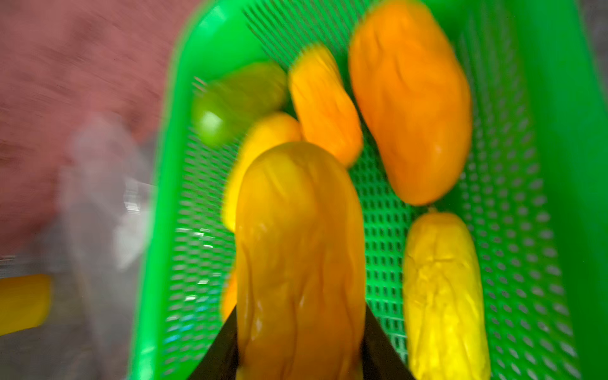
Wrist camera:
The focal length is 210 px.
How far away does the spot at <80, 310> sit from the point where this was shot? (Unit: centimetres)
36.6
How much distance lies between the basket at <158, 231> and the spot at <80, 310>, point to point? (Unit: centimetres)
35.9
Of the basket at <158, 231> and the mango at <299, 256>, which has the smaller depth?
mango
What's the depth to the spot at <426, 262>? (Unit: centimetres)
14.7
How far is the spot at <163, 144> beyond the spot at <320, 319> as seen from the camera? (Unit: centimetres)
12.8
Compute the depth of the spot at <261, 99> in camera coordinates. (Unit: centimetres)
21.9
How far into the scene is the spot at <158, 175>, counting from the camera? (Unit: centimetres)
19.0
